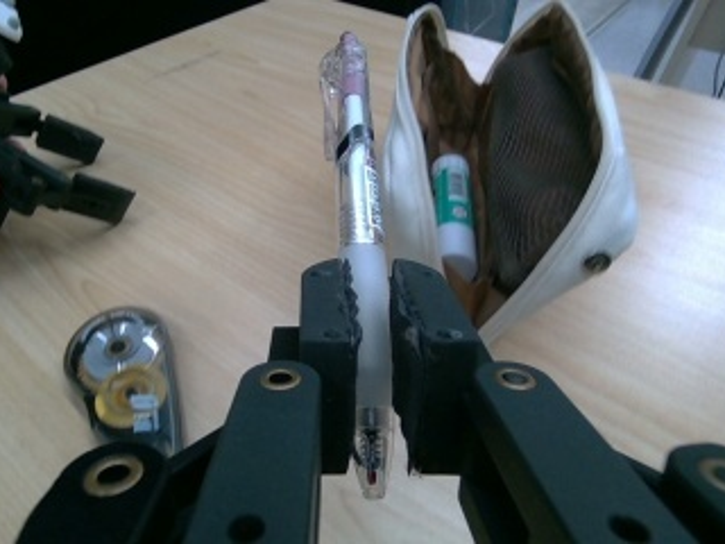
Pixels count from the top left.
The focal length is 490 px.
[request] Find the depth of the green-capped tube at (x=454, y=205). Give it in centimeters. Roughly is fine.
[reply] 29 cm.
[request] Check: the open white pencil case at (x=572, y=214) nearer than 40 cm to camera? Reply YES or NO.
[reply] YES.
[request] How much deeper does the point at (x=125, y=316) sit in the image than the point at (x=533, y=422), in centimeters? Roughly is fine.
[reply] 17 cm.
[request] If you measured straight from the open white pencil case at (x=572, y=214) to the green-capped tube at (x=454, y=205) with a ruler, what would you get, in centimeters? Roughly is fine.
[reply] 10 cm.
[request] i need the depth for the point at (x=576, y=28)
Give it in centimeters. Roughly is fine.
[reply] 25 cm.
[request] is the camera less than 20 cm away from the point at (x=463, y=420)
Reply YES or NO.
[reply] YES.
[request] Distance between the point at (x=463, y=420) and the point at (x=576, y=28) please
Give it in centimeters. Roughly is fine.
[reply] 24 cm.
